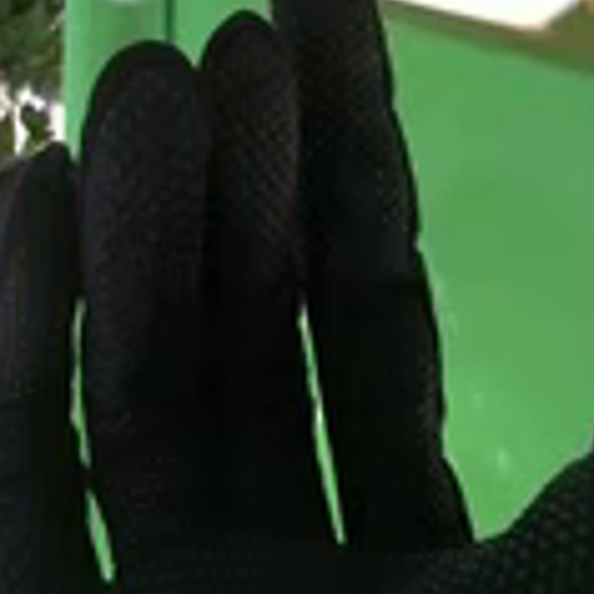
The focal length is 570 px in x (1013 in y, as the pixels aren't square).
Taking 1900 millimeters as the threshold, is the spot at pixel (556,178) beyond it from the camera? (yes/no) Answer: no
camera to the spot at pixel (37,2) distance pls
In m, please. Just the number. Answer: 2.688
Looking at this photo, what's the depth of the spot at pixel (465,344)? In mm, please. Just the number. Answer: 1168
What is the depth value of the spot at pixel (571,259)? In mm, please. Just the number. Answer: 1122
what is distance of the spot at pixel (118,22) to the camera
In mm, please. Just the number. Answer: 1254
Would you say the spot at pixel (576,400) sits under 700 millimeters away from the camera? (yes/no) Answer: no
